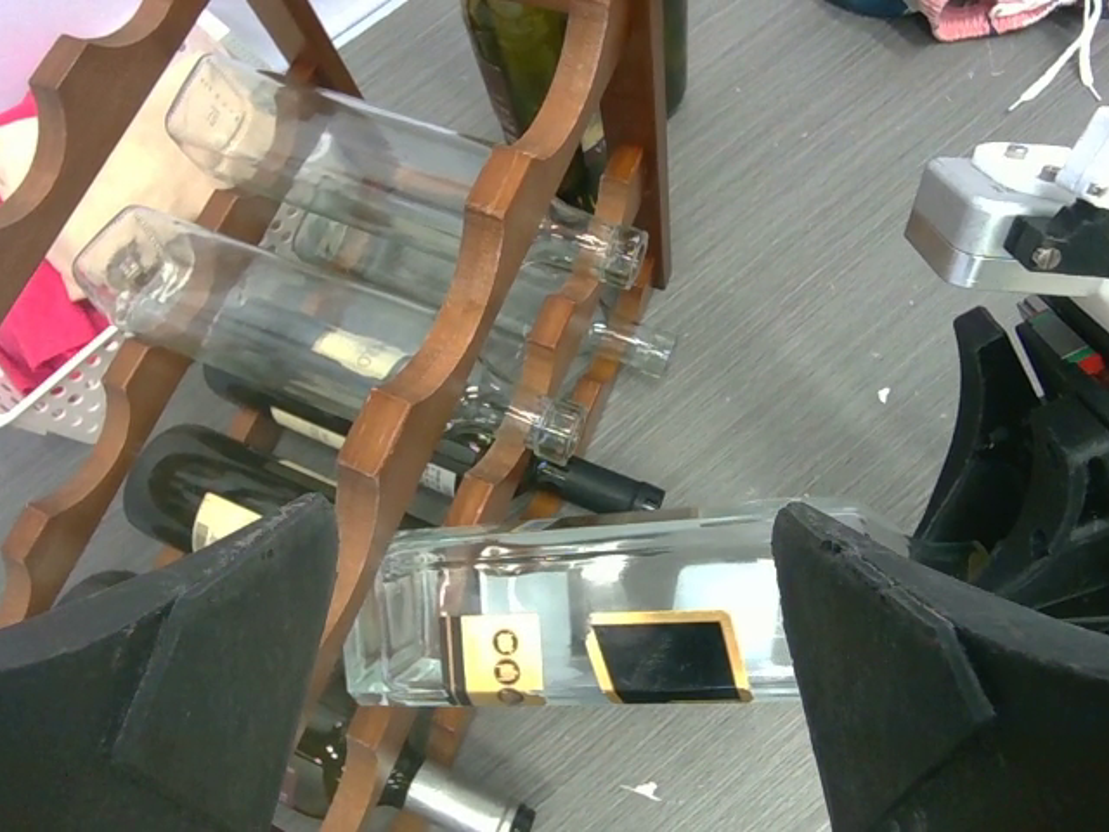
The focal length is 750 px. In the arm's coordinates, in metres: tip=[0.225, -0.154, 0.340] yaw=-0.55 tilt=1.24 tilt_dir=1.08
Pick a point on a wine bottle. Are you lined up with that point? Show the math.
Wine bottle: pixel (593, 607)
Where the gripper would land if lowered straight down: (608, 594)
Gap right in the image ≈ -0.005 m
Gap up in the image ≈ -0.003 m
Image right, in the arm's axes = (cos(yaw), sin(yaw)) = (cos(-0.55), sin(-0.55)) = (0.853, -0.523)
Image up, in the arm's axes = (-sin(yaw), cos(yaw)) = (0.523, 0.853)
Move = gap right × image right + gap up × image up = -0.005 × (0.853, -0.523) + (-0.003) × (0.523, 0.853) = (-0.006, 0.000) m
Target = tip + move = (0.225, -0.154) + (-0.006, 0.000) = (0.219, -0.154) m
Distance to move = √((-0.006)² + 0.000²) = 0.006 m
Lined up (within 0.02 m)? 0.006 < 0.02, so yes
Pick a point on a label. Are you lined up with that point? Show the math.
Label: pixel (496, 654)
Where the gripper would land if lowered straight down: (608, 594)
Gap right in the image ≈ -0.041 m
Gap up in the image ≈ -0.018 m
Image right, in the arm's axes = (cos(yaw), sin(yaw)) = (cos(-0.55), sin(-0.55)) = (0.853, -0.523)
Image up, in the arm's axes = (-sin(yaw), cos(yaw)) = (0.523, 0.853)
Move = gap right × image right + gap up × image up = -0.041 × (0.853, -0.523) + (-0.018) × (0.523, 0.853) = (-0.044, 0.006) m
Target = tip + move = (0.225, -0.154) + (-0.044, 0.006) = (0.181, -0.148) m
Distance to move = √((-0.044)² + 0.006²) = 0.044 m
Lined up (within 0.02 m)? 0.044 ≥ 0.02, so no
